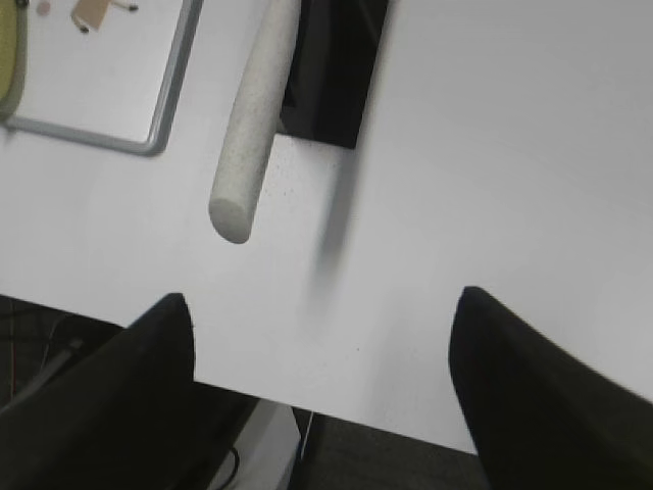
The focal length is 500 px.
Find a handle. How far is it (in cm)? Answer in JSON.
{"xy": [257, 104], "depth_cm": 21.2}
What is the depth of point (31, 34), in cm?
36.7
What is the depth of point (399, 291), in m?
0.350
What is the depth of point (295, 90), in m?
0.259
